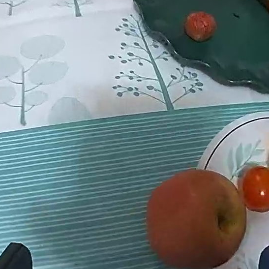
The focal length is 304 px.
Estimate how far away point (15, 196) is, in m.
0.22
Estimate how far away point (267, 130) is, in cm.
27.1
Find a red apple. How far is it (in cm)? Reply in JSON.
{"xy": [195, 219], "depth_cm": 17.2}
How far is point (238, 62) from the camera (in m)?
0.29
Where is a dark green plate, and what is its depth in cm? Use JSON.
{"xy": [242, 48], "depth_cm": 30.0}
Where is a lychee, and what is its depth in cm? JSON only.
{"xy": [199, 25], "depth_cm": 27.6}
